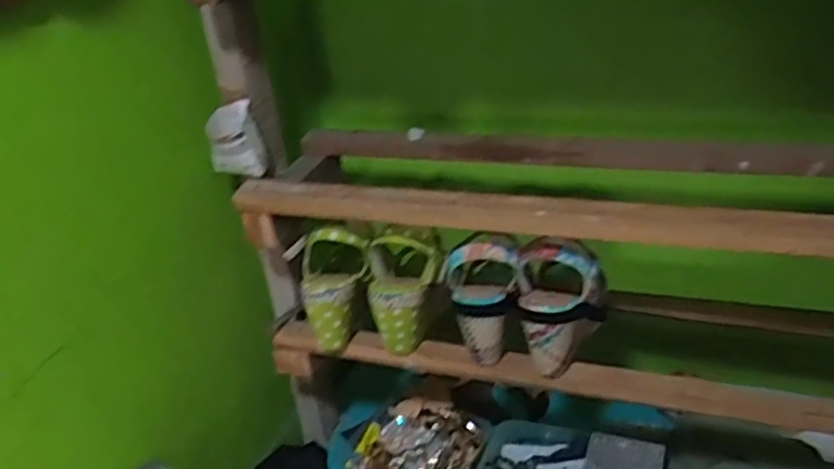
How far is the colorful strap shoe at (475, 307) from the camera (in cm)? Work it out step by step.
Edge pixels: (484, 231), (477, 364)
Physical span across the line of sight ≈ 14.6 cm
Span in pixels = √((484 - 477)² + (364 - 231)²) = 133 px
Focal length ≈ 700 px
Distance = focal length × physical span / span in pixels = 700 × 14.6 / 133 = 76.8 cm
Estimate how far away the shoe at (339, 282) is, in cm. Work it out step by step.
Edge pixels: (343, 225), (322, 352)
Physical span across the line of sight ≈ 14.7 cm
Span in pixels = √((343 - 322)² + (352 - 225)²) = 129 px
Distance = focal length × physical span / span in pixels = 700 × 14.7 / 129 = 79.8 cm
